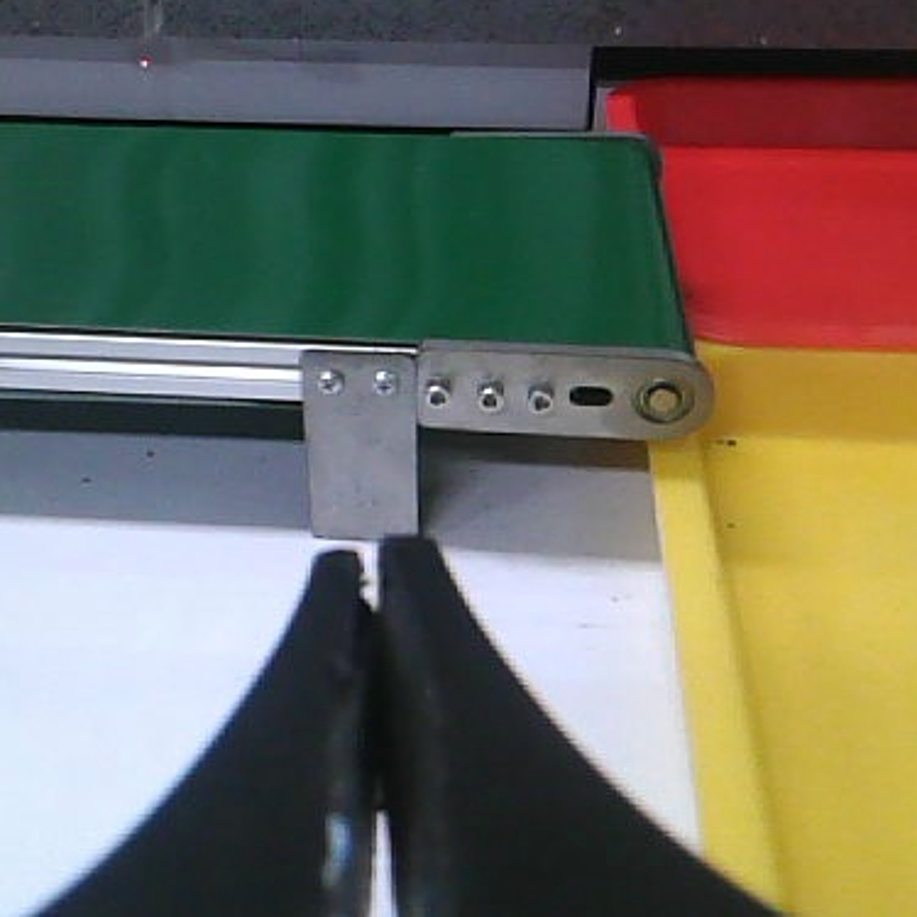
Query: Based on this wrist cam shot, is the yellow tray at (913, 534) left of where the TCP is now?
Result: no
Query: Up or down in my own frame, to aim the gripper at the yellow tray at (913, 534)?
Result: down
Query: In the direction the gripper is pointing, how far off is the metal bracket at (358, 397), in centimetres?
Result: 21.6 centimetres
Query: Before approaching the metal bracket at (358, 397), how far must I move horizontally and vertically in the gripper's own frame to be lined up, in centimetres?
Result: 0.6 centimetres left, then 7.4 centimetres down
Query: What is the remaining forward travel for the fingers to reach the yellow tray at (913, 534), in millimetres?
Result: 220 millimetres
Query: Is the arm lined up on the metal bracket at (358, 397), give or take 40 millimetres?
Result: no
